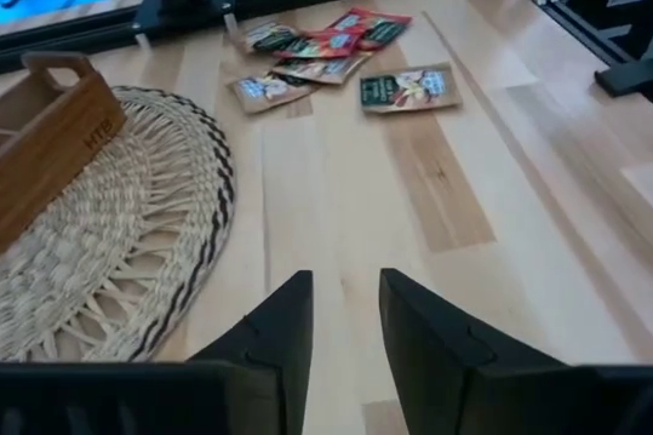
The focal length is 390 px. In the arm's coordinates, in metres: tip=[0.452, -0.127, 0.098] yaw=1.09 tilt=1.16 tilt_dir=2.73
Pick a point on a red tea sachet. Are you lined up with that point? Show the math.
Red tea sachet: pixel (327, 43)
Spot straight below the gripper: (367, 413)
Error right in the image ≈ -0.003 m
Error up in the image ≈ 0.329 m
Image right, in the arm's axes = (cos(yaw), sin(yaw)) = (cos(1.09), sin(1.09)) = (0.462, 0.887)
Image up, in the arm's axes = (-sin(yaw), cos(yaw)) = (-0.887, 0.462)
Move = error right × image right + error up × image up = -0.003 × (0.462, 0.887) + 0.329 × (-0.887, 0.462) = (-0.293, 0.149) m
Target = tip + move = (0.452, -0.127) + (-0.293, 0.149) = (0.159, 0.022) m
Length of the move = √((-0.293)² + 0.149²) = 0.329 m
Lined up (within 0.02 m)? 0.329 ≥ 0.02, so no
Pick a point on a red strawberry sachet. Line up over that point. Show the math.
Red strawberry sachet: pixel (381, 27)
Spot straight below the gripper: (367, 413)
Error right in the image ≈ 0.051 m
Error up in the image ≈ 0.356 m
Image right, in the arm's axes = (cos(yaw), sin(yaw)) = (cos(1.09), sin(1.09)) = (0.462, 0.887)
Image up, in the arm's axes = (-sin(yaw), cos(yaw)) = (-0.887, 0.462)
Move = error right × image right + error up × image up = 0.051 × (0.462, 0.887) + 0.356 × (-0.887, 0.462) = (-0.292, 0.210) m
Target = tip + move = (0.452, -0.127) + (-0.292, 0.210) = (0.160, 0.083) m
Length of the move = √((-0.292)² + 0.210²) = 0.360 m
Lined up before moving (within 0.02 m)? 0.360 ≥ 0.02, so no
